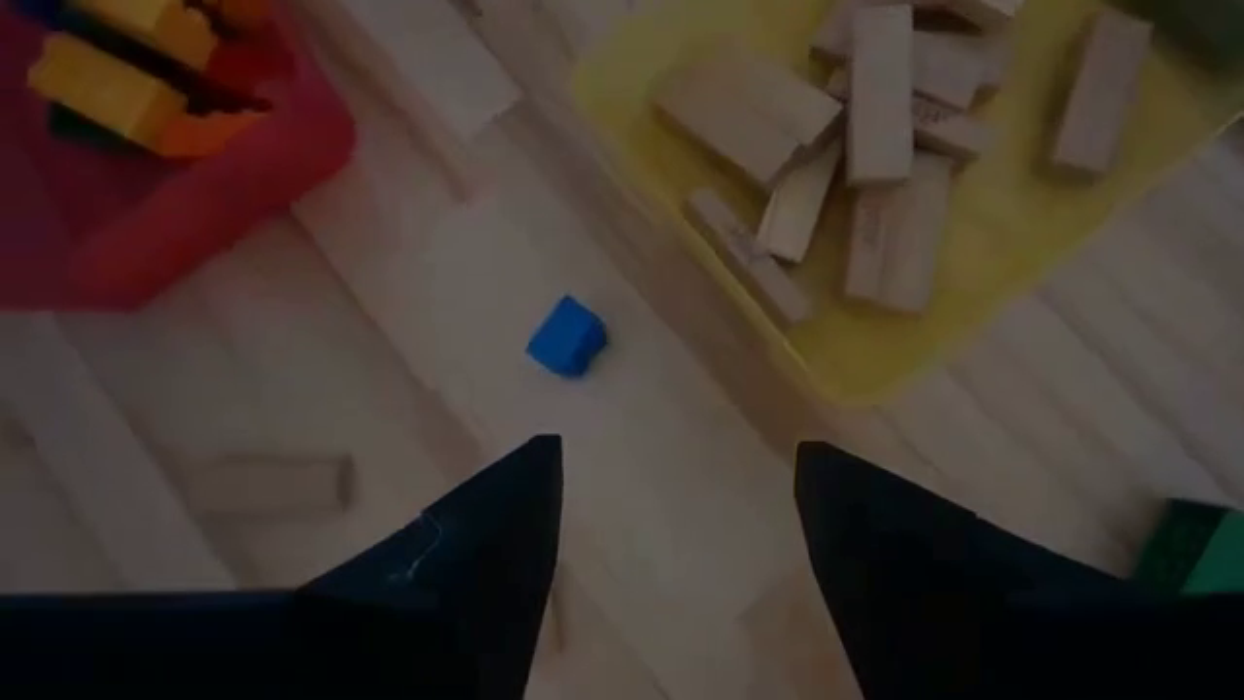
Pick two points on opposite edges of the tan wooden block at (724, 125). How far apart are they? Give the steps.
Actual span ~ 2.7 cm
Opposite edges: (707, 149), (742, 102)
Span in the image = sqrt((742 - 707)**2 + (149 - 102)**2) = 59 px
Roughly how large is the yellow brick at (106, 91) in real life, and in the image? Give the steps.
Actual span ~ 6.6 cm
Opposite edges: (42, 59), (167, 121)
Span in the image = sqrt((167 - 42)**2 + (121 - 59)**2) = 140 px
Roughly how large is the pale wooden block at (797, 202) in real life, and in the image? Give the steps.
Actual span ~ 5.0 cm
Opposite edges: (777, 254), (816, 155)
Span in the image = sqrt((816 - 777)**2 + (254 - 155)**2) = 106 px
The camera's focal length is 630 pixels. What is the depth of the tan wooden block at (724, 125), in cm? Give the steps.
Distance from the camera = focal length * actual span / span in the image = 630 * 2.7 / 59 = 28.8 cm
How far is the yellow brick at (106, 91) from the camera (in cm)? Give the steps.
Distance from the camera = focal length * actual span / span in the image = 630 * 6.6 / 140 = 29.7 cm
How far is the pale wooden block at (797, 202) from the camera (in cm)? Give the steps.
Distance from the camera = focal length * actual span / span in the image = 630 * 5.0 / 106 = 29.7 cm
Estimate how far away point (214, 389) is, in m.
0.328
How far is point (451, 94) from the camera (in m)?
0.334
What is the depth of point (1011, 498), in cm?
28.9
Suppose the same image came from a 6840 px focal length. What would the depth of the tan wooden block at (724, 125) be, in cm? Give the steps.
Distance from the camera = focal length * actual span / span in the image = 6840 * 2.7 / 59 = 313.0 cm
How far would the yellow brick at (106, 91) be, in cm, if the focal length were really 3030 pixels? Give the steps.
Distance from the camera = focal length * actual span / span in the image = 3030 * 6.6 / 140 = 142.8 cm
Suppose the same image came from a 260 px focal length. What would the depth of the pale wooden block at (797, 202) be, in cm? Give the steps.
Distance from the camera = focal length * actual span / span in the image = 260 * 5.0 / 106 = 12.3 cm
